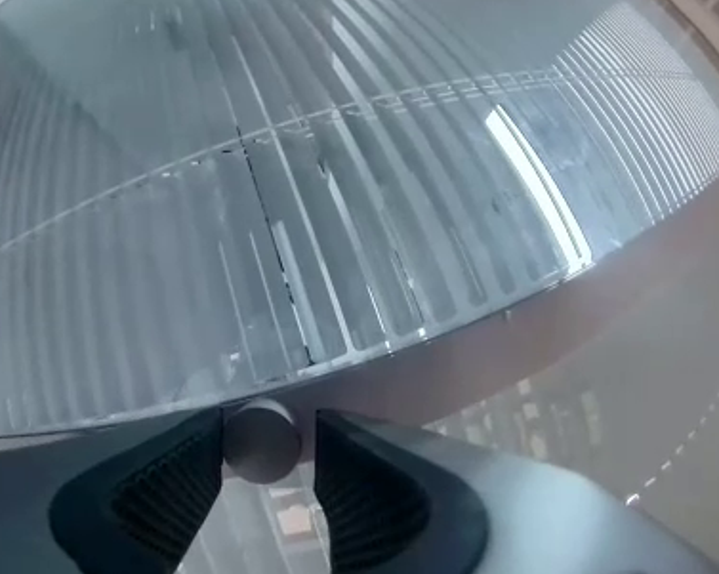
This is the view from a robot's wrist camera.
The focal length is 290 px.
### Give an estimate of the distance between the small round metal knob @ (x=264, y=443) and the spot at pixel (x=279, y=71). Use cm. Answer in a sentence.
The straight-line distance between the small round metal knob @ (x=264, y=443) and the spot at pixel (x=279, y=71) is 24.0 cm.

### Would the small round metal knob @ (x=264, y=443) be more than 4 cm from the camera in this shot? Yes or no?
Yes.

### Straight-line distance, the spot at pixel (x=340, y=424) to the spot at pixel (x=369, y=456)? Use cm. Answer in a sentence.
The 3D distance between the spot at pixel (x=340, y=424) and the spot at pixel (x=369, y=456) comes to 1.7 cm.

